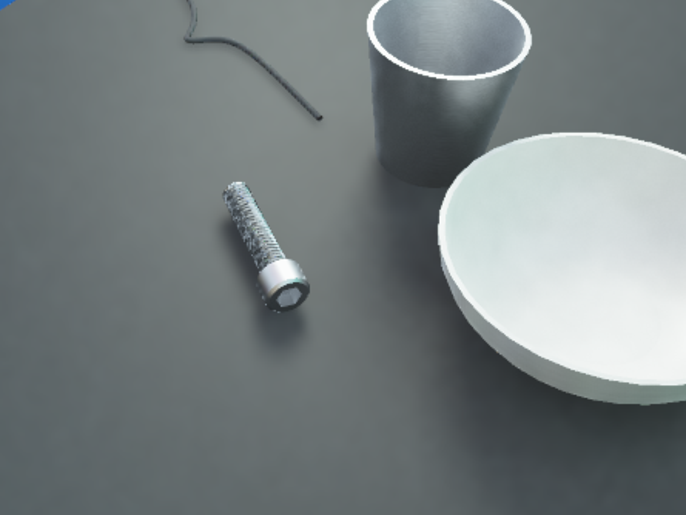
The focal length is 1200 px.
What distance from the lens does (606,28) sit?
2.750 ft

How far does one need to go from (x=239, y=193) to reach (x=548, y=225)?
171mm

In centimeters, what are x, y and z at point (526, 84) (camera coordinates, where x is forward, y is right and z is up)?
(78.7, 11.8, 11.2)

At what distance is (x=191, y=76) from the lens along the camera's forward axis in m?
0.768

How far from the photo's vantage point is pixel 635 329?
2.099ft

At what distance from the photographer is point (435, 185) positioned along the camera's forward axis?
709mm

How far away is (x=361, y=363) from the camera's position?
613 mm

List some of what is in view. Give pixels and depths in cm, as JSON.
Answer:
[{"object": "bowl", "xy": [615, 267], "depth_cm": 67.0}, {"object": "cup", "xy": [437, 107], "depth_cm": 65.5}, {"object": "bolt", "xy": [265, 253], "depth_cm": 63.5}]

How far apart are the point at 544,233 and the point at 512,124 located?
108 mm

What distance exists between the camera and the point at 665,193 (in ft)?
2.207

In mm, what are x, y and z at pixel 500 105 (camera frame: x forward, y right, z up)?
(674, 87, 84)

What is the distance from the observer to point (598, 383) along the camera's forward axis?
0.553 metres

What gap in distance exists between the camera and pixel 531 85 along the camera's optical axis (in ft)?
2.581
